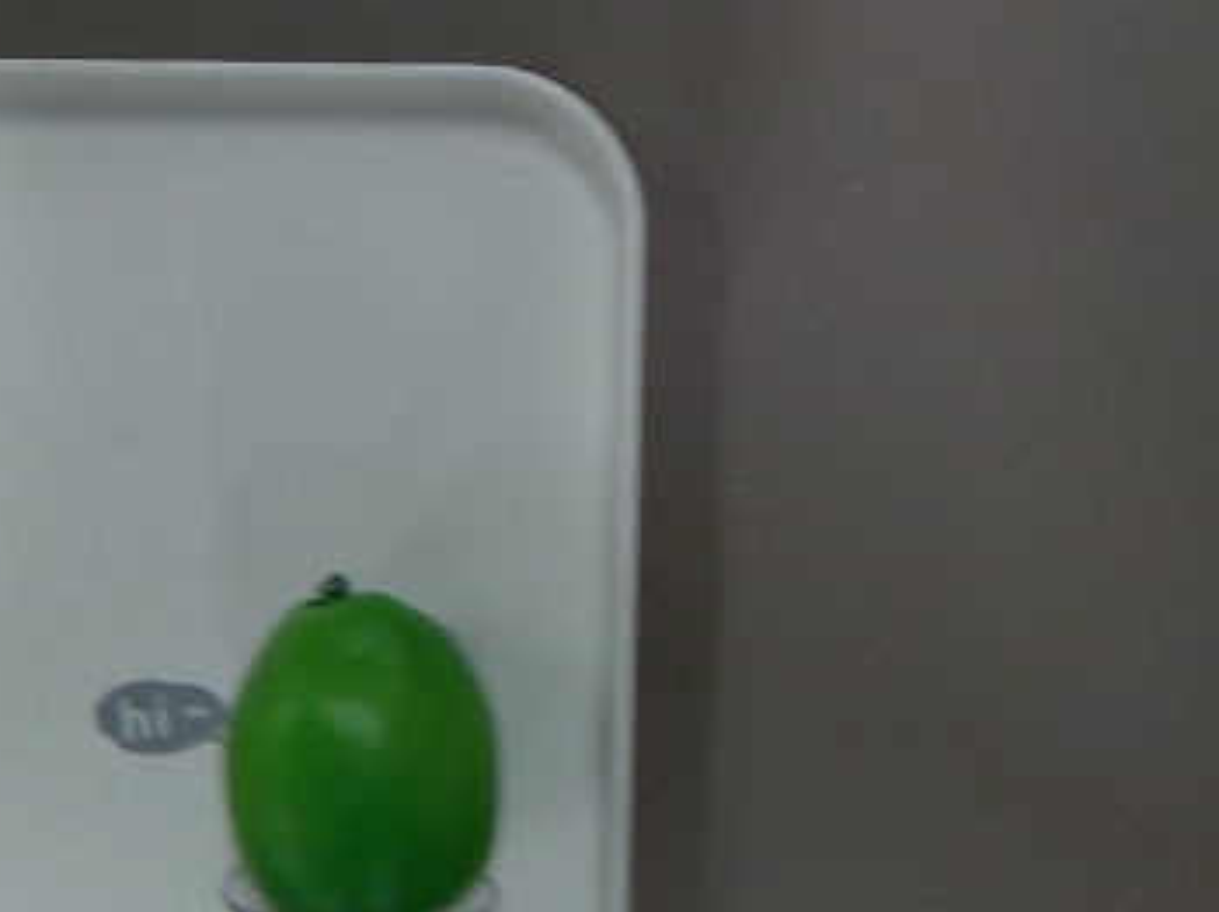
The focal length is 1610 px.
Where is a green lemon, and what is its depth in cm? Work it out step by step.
Location: (356, 764)
Edges: (228, 760), (496, 760)
Apparent span = 496 - 228 = 268 px
Actual span ≈ 5.1 cm
Depth = focal length · actual span / apparent span = 1610 · 5.1 / 268 = 30.6 cm
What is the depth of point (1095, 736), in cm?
35.0
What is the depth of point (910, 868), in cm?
35.1
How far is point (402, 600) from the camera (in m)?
0.35
